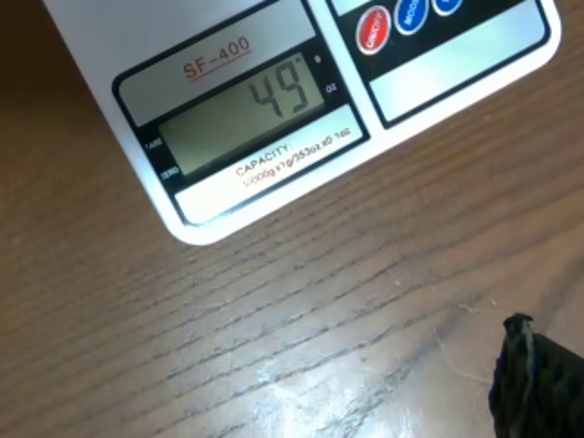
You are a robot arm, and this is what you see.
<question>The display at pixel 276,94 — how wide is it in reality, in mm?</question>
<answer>18mm or so.</answer>
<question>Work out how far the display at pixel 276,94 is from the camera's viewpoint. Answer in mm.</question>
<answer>It's 189mm away.</answer>
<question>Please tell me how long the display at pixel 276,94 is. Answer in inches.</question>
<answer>I'd guess 2.0in.</answer>
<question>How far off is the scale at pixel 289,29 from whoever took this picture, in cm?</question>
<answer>About 18.6cm from the camera.</answer>
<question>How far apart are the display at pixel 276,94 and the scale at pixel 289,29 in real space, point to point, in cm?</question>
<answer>Looks like 2.1cm.</answer>
